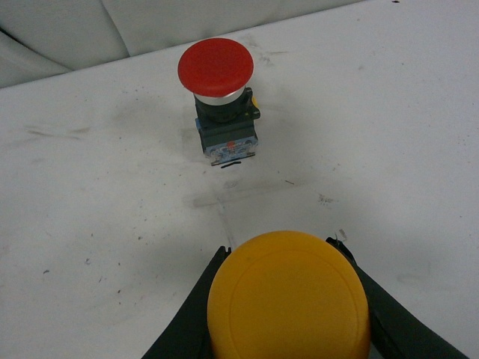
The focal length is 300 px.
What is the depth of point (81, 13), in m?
0.205
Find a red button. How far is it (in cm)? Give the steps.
Position in the image: (215, 67)
Endpoints: (178, 67), (252, 67)
Apparent span = 252 - 178 = 74 px
Physical span ~ 3.6 cm
Distance from the camera = focal length * physical span / apparent span = 300 * 3.6 / 74 = 14.6 cm
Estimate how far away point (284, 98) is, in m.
0.229
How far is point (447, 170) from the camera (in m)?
0.196
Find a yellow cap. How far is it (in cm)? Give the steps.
Position in the image: (287, 298)
Endpoints: (209, 295), (364, 295)
Apparent span = 364 - 209 = 155 px
Physical span ~ 3.6 cm
Distance from the camera = focal length * physical span / apparent span = 300 * 3.6 / 155 = 7.0 cm
